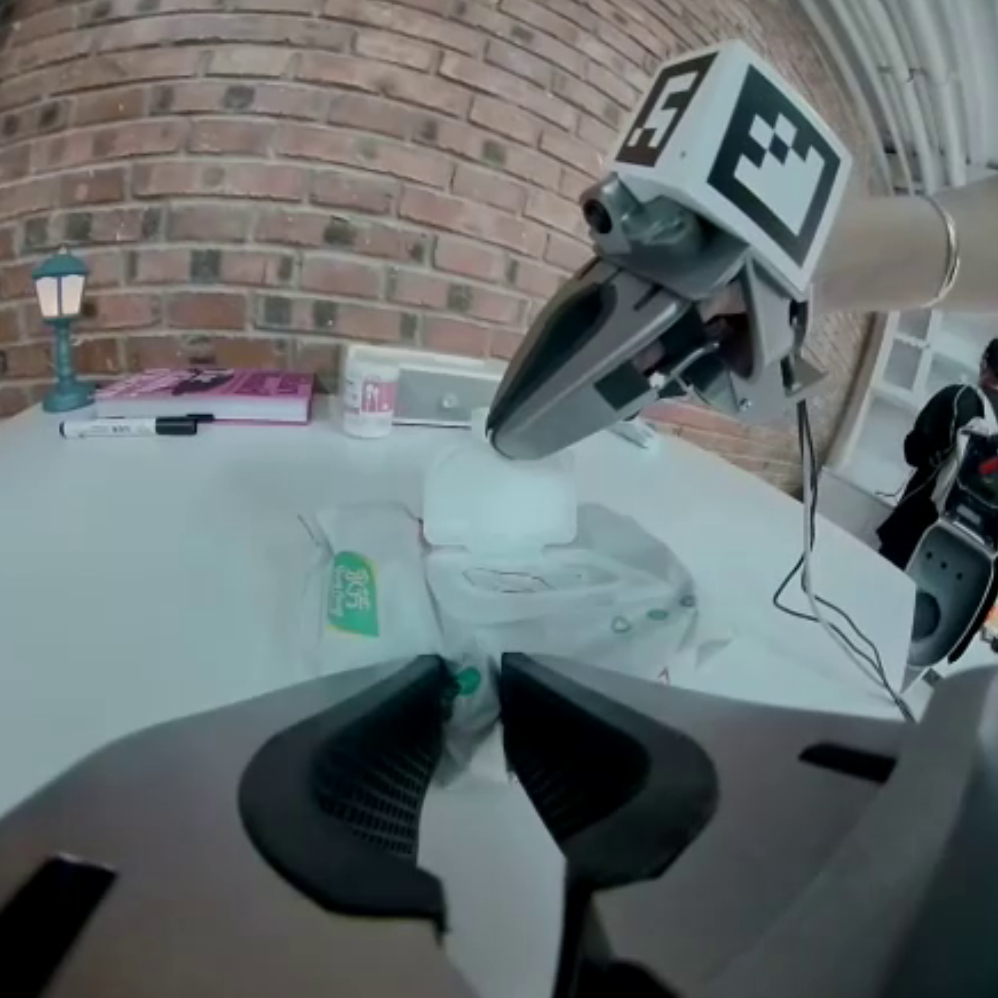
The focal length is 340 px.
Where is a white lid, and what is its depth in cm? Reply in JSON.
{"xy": [504, 511], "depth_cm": 17.0}
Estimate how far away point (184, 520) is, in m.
0.173
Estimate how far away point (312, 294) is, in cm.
40.8
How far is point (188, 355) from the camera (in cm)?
37.7
